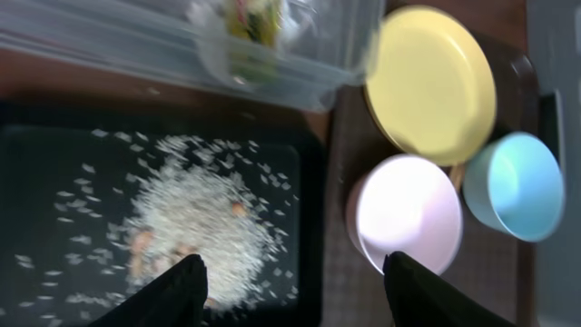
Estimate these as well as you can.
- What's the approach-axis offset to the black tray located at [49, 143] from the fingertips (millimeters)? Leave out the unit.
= 147
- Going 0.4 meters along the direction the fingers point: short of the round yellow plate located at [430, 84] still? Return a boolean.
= False
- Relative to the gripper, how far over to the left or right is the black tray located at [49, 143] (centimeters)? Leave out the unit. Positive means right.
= -19.6
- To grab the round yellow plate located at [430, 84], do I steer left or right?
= right
